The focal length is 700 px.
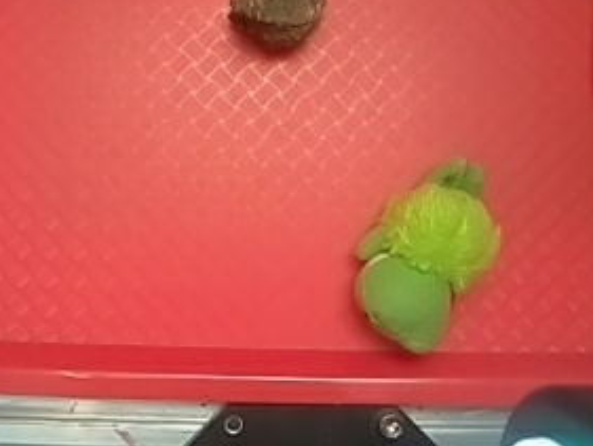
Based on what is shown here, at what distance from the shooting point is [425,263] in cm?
25.5

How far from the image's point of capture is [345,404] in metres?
0.27

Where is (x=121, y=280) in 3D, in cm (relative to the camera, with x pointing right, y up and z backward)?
(-6.8, -2.3, -27.0)

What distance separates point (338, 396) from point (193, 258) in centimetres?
7.6

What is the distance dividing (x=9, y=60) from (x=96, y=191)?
0.07m

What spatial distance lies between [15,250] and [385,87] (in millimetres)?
162

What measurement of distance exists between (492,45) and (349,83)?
0.203ft

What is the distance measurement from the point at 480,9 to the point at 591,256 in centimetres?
11.0

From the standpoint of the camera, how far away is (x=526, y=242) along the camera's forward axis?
11.42 inches

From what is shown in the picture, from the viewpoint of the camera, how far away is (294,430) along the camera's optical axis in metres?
0.26

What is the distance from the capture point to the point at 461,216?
0.26 metres

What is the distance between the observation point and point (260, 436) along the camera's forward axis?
0.850 feet

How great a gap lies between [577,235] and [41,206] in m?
0.22

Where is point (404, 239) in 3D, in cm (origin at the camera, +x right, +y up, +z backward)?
(3.9, -0.6, -25.6)

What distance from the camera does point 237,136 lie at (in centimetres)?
27.8

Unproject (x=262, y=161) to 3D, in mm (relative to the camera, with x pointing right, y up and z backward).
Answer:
(-13, 24, -278)

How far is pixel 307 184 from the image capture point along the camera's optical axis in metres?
0.28

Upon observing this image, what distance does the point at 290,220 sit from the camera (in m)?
0.28
